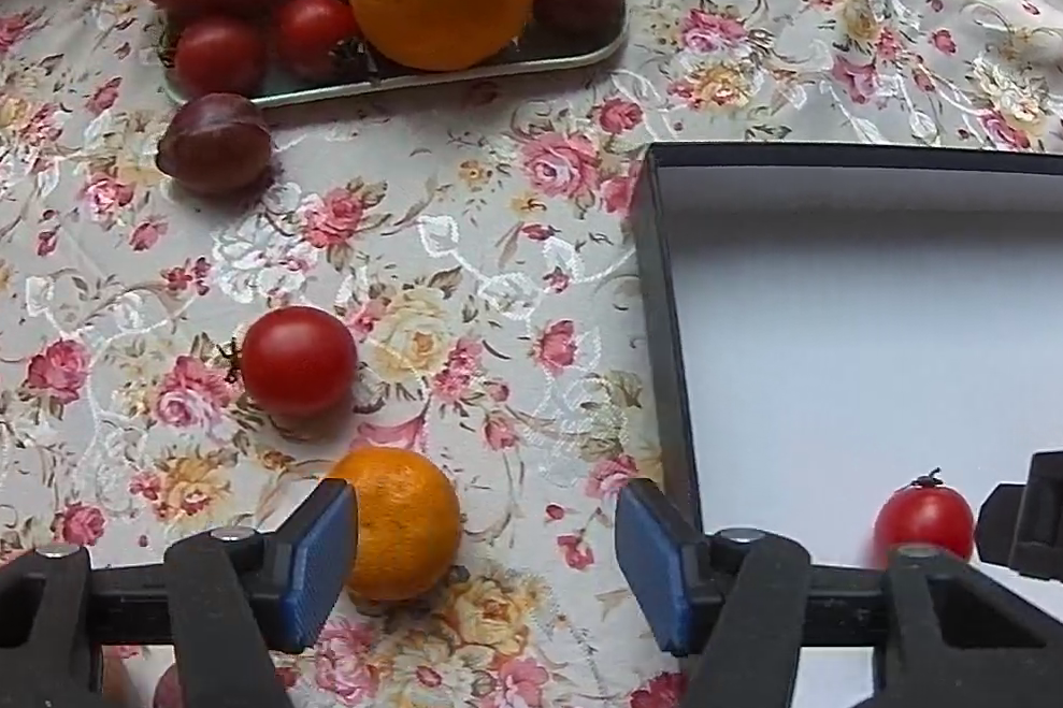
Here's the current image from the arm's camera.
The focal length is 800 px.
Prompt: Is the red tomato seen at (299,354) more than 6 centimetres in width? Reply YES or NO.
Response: NO

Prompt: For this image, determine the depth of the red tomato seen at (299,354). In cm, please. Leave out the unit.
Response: 22.6

